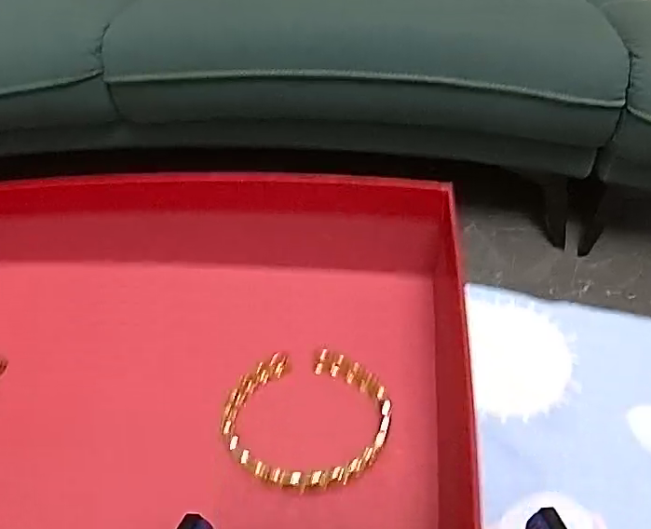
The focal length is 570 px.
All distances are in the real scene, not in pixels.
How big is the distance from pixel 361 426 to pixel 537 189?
934 millimetres

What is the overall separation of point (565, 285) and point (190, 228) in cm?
72.6

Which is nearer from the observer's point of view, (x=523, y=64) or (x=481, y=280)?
(x=523, y=64)

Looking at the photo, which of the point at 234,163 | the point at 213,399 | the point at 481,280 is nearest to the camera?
the point at 213,399

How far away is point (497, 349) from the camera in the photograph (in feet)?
0.730

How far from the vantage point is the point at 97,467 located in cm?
18.5

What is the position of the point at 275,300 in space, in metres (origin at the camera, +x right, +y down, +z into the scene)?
(-0.022, 0.015, 0.246)

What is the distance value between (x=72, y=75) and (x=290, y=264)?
66.4cm

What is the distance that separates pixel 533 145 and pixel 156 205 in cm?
62.6

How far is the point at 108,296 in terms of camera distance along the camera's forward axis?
0.252m

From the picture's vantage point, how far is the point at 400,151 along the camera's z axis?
78.9 centimetres

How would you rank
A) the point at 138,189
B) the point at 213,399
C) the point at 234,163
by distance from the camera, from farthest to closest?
the point at 234,163, the point at 138,189, the point at 213,399

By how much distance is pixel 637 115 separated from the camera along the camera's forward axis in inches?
25.65

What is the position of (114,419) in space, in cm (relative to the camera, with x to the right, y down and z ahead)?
(-8.1, 5.6, 20.1)

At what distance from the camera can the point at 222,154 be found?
1111mm

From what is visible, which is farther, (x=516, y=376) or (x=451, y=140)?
(x=451, y=140)

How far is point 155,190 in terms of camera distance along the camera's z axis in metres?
0.242

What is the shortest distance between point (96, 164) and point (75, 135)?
1.019 feet

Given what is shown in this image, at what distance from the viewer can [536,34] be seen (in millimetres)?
660

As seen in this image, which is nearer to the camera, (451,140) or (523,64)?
(523,64)

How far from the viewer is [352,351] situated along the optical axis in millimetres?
224

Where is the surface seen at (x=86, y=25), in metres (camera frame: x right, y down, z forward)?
(-0.355, -0.368, 0.753)

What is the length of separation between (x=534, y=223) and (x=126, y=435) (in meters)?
0.881
